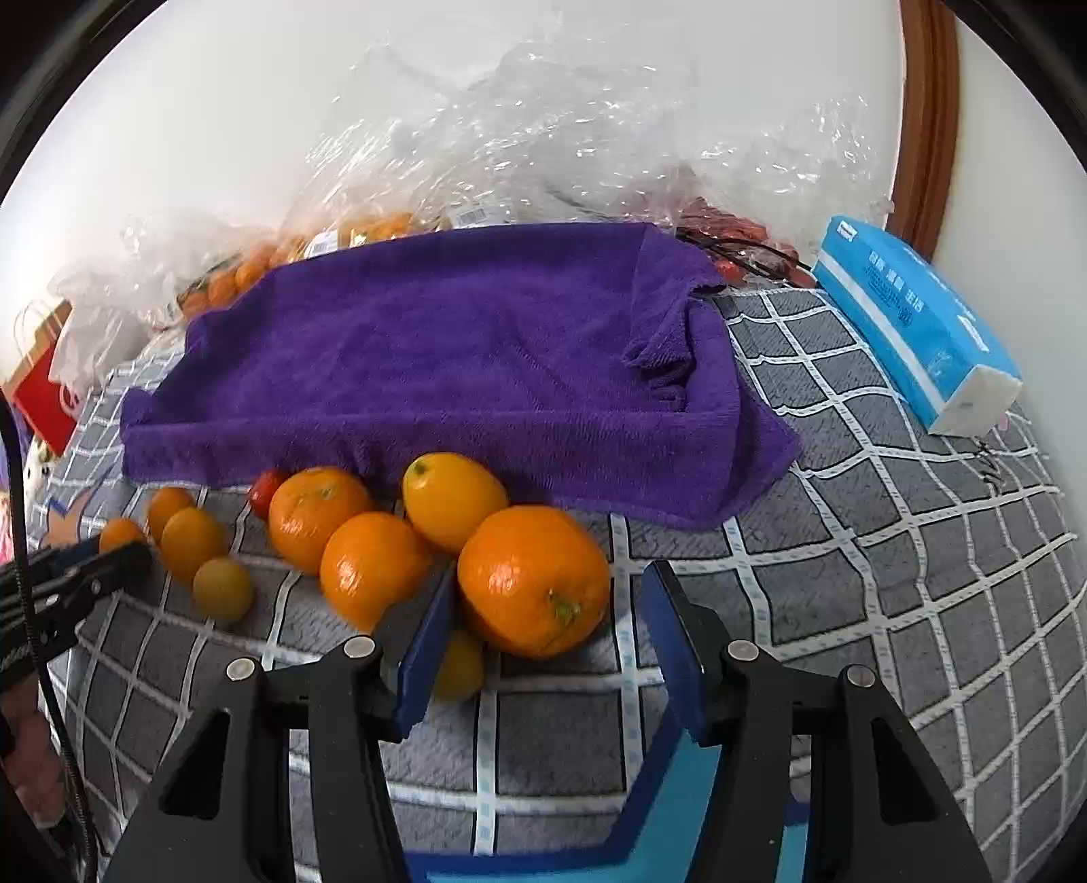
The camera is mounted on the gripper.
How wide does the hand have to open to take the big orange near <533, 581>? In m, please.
About 0.038 metres.
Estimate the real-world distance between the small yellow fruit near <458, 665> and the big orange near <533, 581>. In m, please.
About 0.034 metres.
